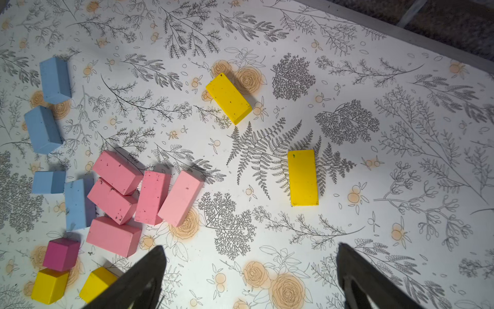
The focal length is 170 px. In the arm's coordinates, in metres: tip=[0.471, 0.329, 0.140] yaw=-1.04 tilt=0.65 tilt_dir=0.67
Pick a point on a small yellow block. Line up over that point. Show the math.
Small yellow block: at (49, 286)
Going straight down, the gripper lands at: (260, 218)
Offset right in the image ≈ -0.262 m
Offset up in the image ≈ -0.079 m
Image right, in the arm's axes = (cos(yaw), sin(yaw)) = (cos(-1.04), sin(-1.04)) = (0.506, -0.862)
Image up, in the arm's axes = (-sin(yaw), cos(yaw)) = (0.862, 0.506)
Move = offset right · image right + offset up · image up = -0.262 · (0.506, -0.862) + (-0.079) · (0.862, 0.506) = (-0.201, 0.186) m
Goal = tip + move = (0.471, 0.329) + (-0.201, 0.186) = (0.270, 0.515) m
Length of the move = √((-0.201)² + 0.186²) = 0.274 m
Lined up before moving (within 0.02 m)? 0.274 ≥ 0.02, so no
